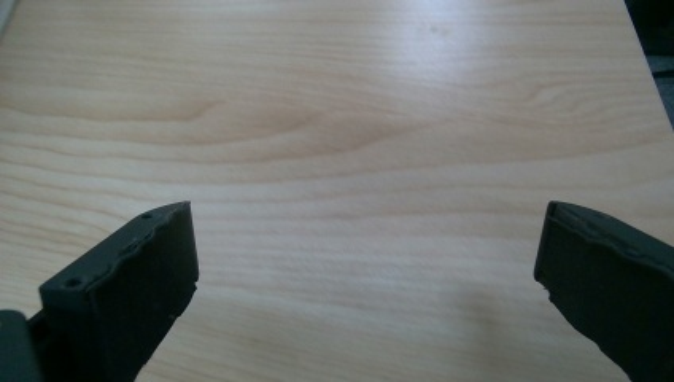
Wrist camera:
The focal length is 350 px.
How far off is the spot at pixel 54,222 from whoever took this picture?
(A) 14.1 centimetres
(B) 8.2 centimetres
A
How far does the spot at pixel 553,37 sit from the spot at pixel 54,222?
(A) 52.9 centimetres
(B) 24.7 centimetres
B
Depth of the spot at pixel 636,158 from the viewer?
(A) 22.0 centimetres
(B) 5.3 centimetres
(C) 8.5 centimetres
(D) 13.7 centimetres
D
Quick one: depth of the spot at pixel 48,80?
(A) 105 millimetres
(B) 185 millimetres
B
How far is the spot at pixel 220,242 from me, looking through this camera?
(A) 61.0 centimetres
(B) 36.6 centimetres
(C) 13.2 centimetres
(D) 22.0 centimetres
C
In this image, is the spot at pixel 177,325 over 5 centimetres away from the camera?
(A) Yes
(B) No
A
